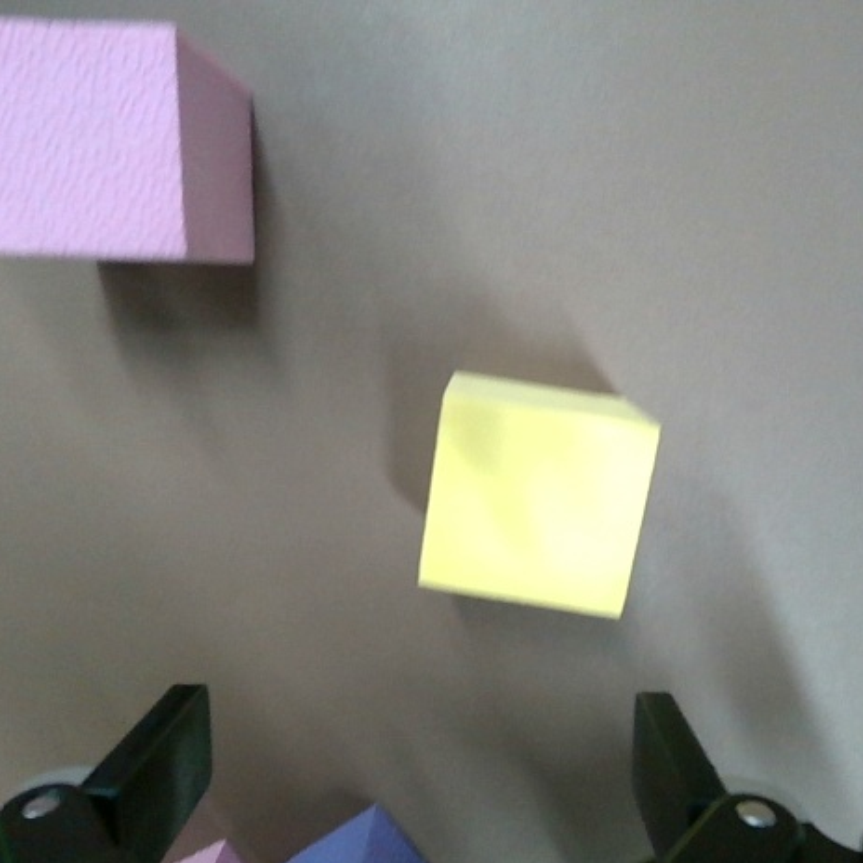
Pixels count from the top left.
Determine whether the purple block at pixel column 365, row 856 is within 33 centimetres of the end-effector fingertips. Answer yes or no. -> Yes
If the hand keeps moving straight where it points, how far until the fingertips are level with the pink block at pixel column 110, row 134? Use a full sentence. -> The pink block at pixel column 110, row 134 lies ahead of the gripper tips, along the gripper axis, by 42 millimetres.
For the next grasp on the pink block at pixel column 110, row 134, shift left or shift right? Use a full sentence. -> The pink block at pixel column 110, row 134 is positioned to the gripper's left.
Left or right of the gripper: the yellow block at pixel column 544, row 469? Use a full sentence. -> The side of the gripper that the yellow block at pixel column 544, row 469 is on is the right.
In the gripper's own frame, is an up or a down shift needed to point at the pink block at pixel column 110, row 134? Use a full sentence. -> In gripper coordinates, pointing straight at the pink block at pixel column 110, row 134 requires the gripper to move up.
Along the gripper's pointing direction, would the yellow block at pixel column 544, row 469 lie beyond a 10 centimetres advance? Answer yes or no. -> No
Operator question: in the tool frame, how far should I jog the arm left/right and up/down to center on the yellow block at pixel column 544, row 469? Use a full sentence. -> Aligning the claw with the yellow block at pixel column 544, row 469 in the end effector's frame takes 32 millimetres right and 53 millimetres up.
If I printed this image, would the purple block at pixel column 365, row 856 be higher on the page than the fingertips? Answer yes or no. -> No.
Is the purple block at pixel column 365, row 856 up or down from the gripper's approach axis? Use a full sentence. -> For pointing at the purple block at pixel column 365, row 856, the required vertical shift in gripper coordinates is down.
